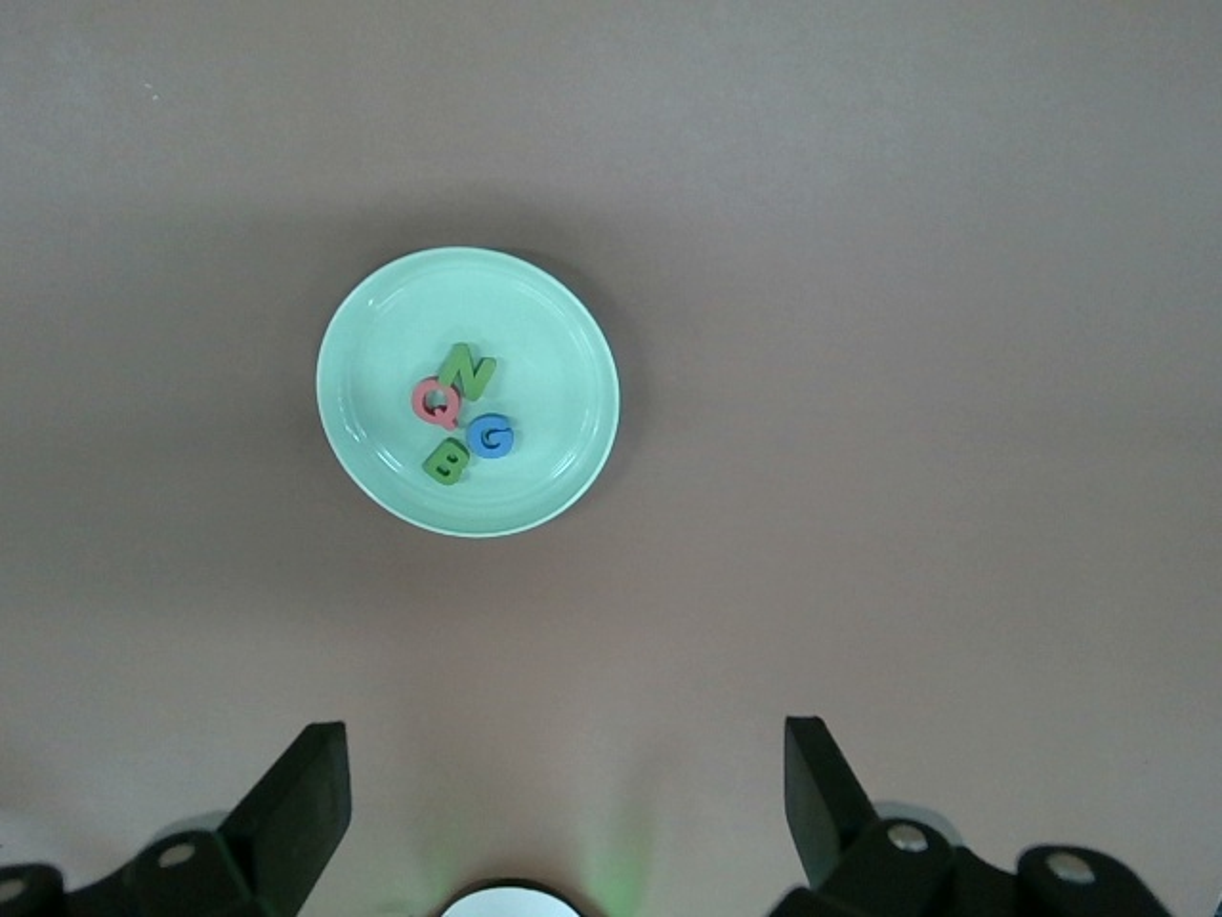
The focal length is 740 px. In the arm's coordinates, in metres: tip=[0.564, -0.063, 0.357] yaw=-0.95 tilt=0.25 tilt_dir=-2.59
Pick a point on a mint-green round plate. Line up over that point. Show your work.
Mint-green round plate: at (434, 300)
Where the gripper would land: (601, 365)
Gap right in the image ≈ -0.108 m
Gap up in the image ≈ 0.042 m
Image right, in the arm's axes = (cos(yaw), sin(yaw)) = (cos(-0.95), sin(-0.95)) = (0.582, -0.813)
Image up, in the arm's axes = (-sin(yaw), cos(yaw)) = (0.813, 0.582)
Move = gap right · image right + gap up · image up = -0.108 · (0.582, -0.813) + 0.042 · (0.813, 0.582) = (-0.029, 0.112) m
Goal = tip + move = (0.564, -0.063) + (-0.029, 0.112) = (0.535, 0.049) m
Distance to move = √((-0.029)² + 0.112²) = 0.116 m
Lined up to begin with (within 0.02 m)? 0.116 ≥ 0.02, so no
